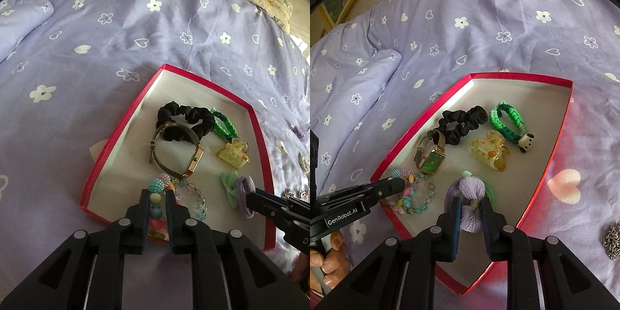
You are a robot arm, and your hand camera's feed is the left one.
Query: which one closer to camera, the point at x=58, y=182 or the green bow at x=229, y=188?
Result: The point at x=58, y=182.
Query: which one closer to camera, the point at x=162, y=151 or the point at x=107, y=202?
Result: The point at x=107, y=202.
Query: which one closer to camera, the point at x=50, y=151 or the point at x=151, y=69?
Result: The point at x=50, y=151.
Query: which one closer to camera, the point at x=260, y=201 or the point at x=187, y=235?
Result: The point at x=187, y=235.
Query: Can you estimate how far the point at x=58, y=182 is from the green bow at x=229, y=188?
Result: About 18.5 centimeters.
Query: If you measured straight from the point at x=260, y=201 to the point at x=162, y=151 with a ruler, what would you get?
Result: About 12.5 centimeters.
